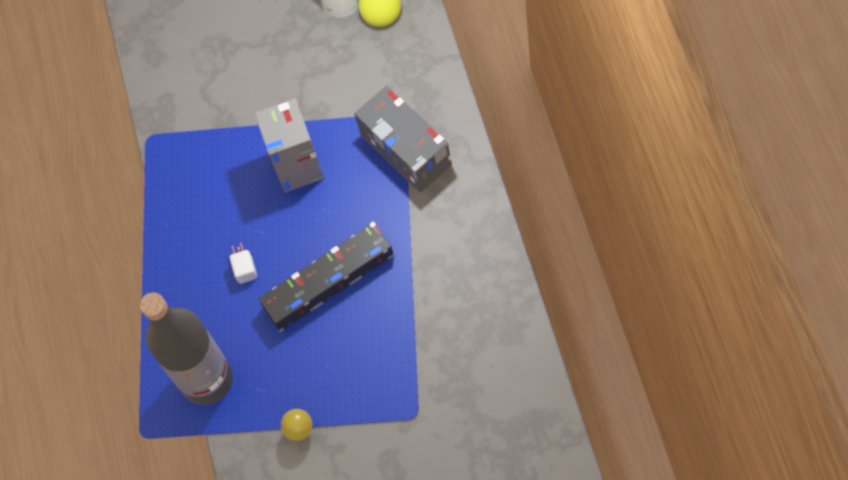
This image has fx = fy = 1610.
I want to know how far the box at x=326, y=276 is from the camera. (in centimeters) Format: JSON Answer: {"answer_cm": 225}
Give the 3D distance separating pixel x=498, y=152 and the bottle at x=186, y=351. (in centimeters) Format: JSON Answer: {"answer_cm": 128}
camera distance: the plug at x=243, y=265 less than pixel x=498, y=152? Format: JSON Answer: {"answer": true}
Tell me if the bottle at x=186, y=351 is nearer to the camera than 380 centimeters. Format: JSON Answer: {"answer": true}
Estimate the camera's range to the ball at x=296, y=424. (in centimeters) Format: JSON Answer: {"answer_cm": 217}
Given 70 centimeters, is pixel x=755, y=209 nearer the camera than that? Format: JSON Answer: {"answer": false}
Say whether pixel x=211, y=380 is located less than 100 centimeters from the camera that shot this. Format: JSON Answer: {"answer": false}
